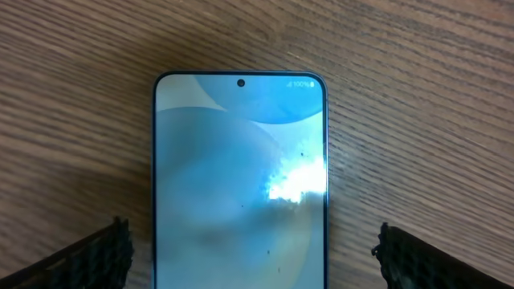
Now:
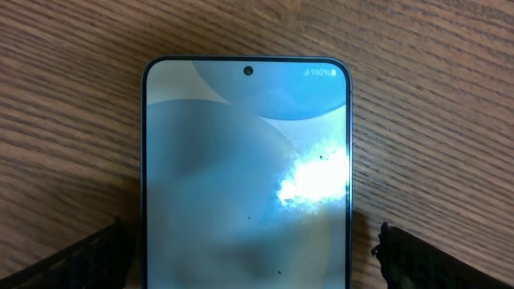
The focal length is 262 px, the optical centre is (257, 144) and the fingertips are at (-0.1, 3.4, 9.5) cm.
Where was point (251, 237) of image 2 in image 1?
[244, 220]
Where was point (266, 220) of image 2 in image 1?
[255, 207]
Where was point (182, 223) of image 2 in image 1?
[187, 209]
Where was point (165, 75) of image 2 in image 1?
[171, 86]
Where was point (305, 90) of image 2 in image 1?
[288, 99]
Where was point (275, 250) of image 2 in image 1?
[263, 233]
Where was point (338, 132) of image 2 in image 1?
[316, 133]
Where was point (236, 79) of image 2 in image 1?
[231, 89]
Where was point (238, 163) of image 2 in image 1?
[233, 159]
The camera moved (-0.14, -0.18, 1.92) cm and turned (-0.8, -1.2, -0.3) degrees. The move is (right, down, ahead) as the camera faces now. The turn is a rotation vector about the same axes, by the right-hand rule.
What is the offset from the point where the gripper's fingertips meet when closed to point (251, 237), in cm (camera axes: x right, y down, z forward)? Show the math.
Same point in image 1: (244, 220)
Lens distortion: small
With the camera's turn undone = (244, 220) rotated by (0.8, 1.2, 0.3) degrees = (249, 216)
Disparity in y = 216 - 237 = -21 px
Pixels from centre = 216 - 144 = 72 px
Depth = (focal length × move down - pixels from centre × move ahead) / disparity = (262 × (-0.18) - 72 × 1.92) / (-21) = (-47.16 - 138.24) / (-21) = -185.4 / (-21) = 8.8 cm
Right of the camera = (x - centre x) × depth / focal length = (251 - 257) × 8.8 / 262 = -0.2 cm
Down from the camera = (y - centre y) × depth / focal length = (237 - 144) × 8.8 / 262 = 3.1 cm
From the fingertips = (right, down, depth) - fingertips = (-0.2, 3.1, 8.8) - (-0.1, 3.4, 9.5) = (-0.1, -0.3, -0.7) cm
Would closing now pinch that exact spot? yes
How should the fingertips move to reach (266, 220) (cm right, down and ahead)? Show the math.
Same point in image 1: (255, 207)
Lens distortion: small
With the camera's turn undone = (255, 207) rotated by (0.8, 1.2, 0.3) degrees = (260, 203)
Disparity in y = 203 - 220 = -17 px
Pixels from centre = 203 - 144 = 59 px
Depth = (focal length × move down - pixels from centre × move ahead) / disparity = (262 × (-0.18) - 59 × 1.92) / (-17) = (-47.16 - 113.28) / (-17) = -160.44 / (-17) = 9.4 cm
Right of the camera = (x - centre x) × depth / focal length = (266 - 257) × 9.4 / 262 = 0.3 cm
Down from the camera = (y - centre y) × depth / focal length = (220 - 144) × 9.4 / 262 = 2.7 cm
From the fingertips = (right, down, depth) - fingertips = (0.3, 2.7, 9.4) - (-0.1, 3.4, 9.5) = (0.4, -0.7, -0.1) cm
Would closing now pinch that exact spot? yes
